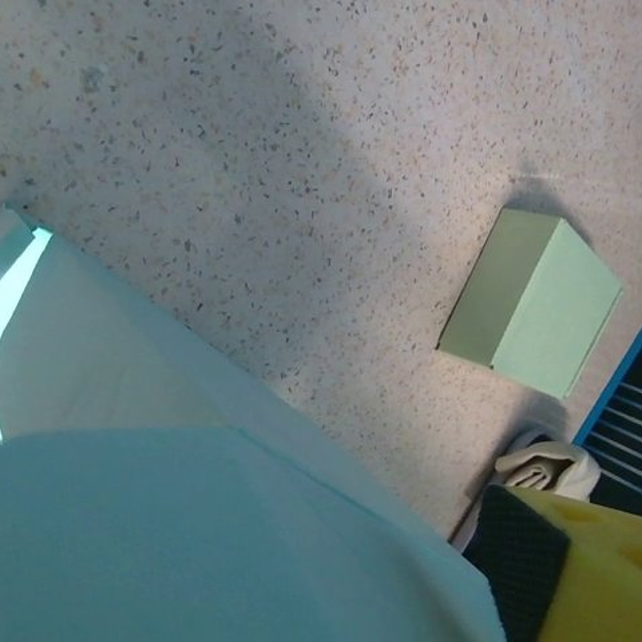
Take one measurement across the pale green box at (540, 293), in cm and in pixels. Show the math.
Physical span ≈ 10.2 cm
Edges: (502, 373), (572, 229)
Apparent span = sqrt((572 - 502)^2 + (373 - 229)^2) = 160 px
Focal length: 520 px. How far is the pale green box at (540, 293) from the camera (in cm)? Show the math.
Depth = focal length * physical span / apparent span = 520 * 10.2 / 160 = 33.1 cm
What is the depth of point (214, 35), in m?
0.195
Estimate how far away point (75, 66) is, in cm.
17.2
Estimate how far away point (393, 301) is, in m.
0.315
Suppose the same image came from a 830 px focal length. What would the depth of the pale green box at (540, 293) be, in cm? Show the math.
Depth = focal length * physical span / apparent span = 830 * 10.2 / 160 = 52.9 cm
